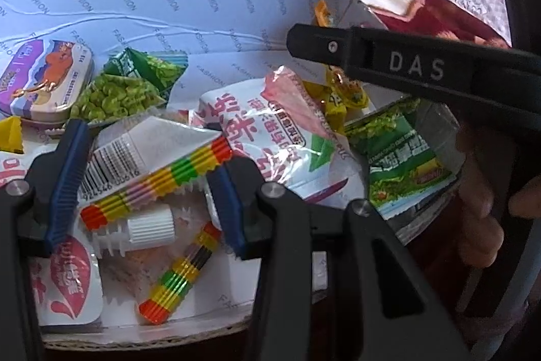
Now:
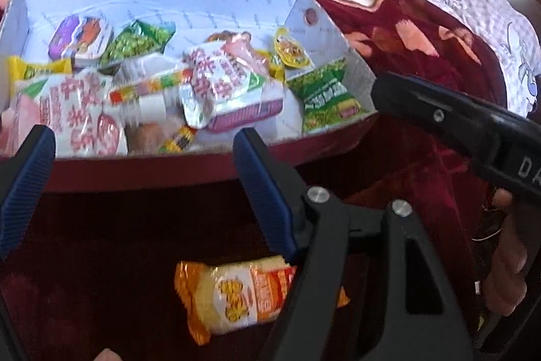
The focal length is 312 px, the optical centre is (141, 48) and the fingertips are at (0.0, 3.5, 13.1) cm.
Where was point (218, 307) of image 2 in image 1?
out of view
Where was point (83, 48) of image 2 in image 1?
[43, 94]
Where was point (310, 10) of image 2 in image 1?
[365, 25]
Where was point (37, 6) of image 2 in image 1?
out of view
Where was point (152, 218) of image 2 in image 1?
out of view
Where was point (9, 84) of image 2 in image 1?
out of view
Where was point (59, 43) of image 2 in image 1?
[9, 85]
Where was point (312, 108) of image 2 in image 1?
[381, 172]
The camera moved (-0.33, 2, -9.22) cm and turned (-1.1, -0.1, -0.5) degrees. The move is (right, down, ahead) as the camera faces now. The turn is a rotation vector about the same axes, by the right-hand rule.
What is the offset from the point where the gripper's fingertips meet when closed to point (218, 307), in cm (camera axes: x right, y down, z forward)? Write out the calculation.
In image 1: out of view, so can't triangulate
Depth by eye ≈ 11.6 cm
Right of the camera ≈ 4.0 cm
Down from the camera ≈ 13.3 cm
Offset = (right, down, depth) − fingertips = (4.0, 13.3, 11.6) − (0.0, 3.5, 13.1) = (4.0, 9.8, -1.5) cm
Between the fingers? no
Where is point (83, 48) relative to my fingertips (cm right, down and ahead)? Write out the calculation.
In image 1: (43, 94)
Lens distortion: small
With the camera's turn undone = (43, 94) rotated by (1.1, 0.1, 0.5) degrees = (43, 87)
Parallax in x = 43 − 83 = -40 px
Pixels from centre = 43 − 141 = -98 px
Depth = (focal length × move right − pixels from centre × move ahead) ÷ parallax = (312 × (-0.33) − (-98) × (-9.22)) ÷ (-40) = (-102.96 − 903.56) ÷ (-40) = -1006.52 ÷ (-40) = 25.2 cm
Right of the camera ≈ -4.8 cm
Down from the camera ≈ -0.1 cm
Offset = (right, down, depth) − fingertips = (-4.8, -0.1, 25.2) − (0.0, 3.5, 13.1) = (-4.8, -3.6, 12.1) cm
Between the fingers? no
